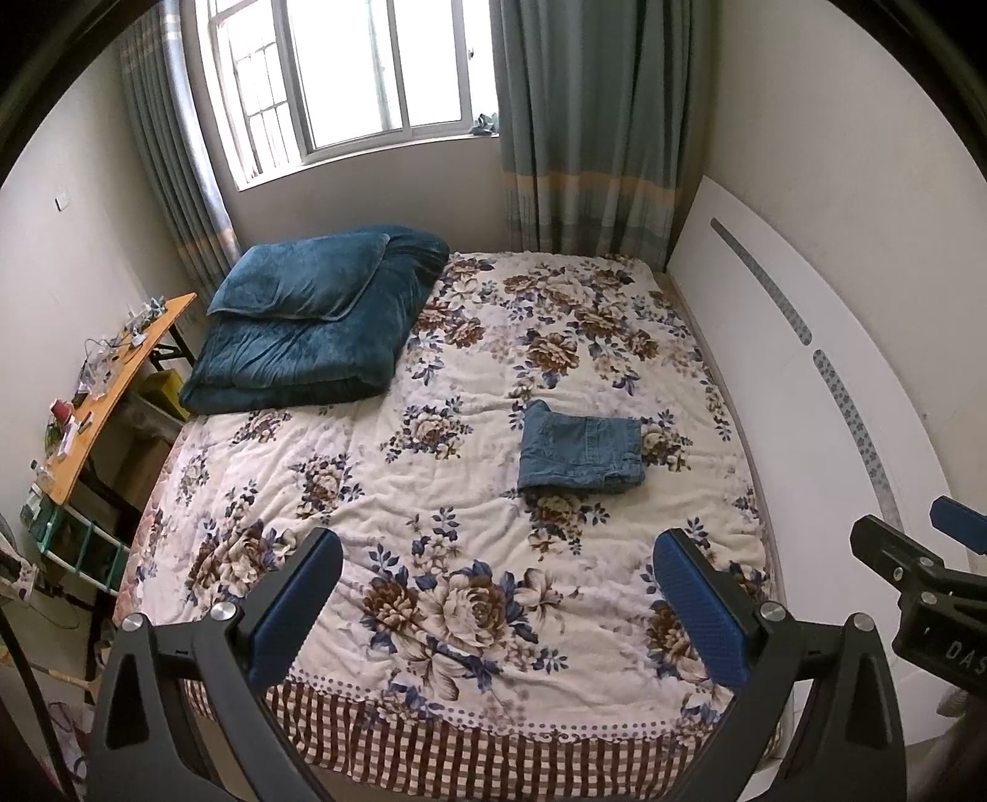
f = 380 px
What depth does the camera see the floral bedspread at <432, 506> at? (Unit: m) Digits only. 0.823
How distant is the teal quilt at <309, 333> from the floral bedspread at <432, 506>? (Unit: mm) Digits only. 658
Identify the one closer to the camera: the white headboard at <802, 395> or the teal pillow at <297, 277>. white headboard
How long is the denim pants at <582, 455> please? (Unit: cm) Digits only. 28.3
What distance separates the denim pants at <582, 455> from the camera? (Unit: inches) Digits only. 32.8
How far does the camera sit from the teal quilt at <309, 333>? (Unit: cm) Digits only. 103.3
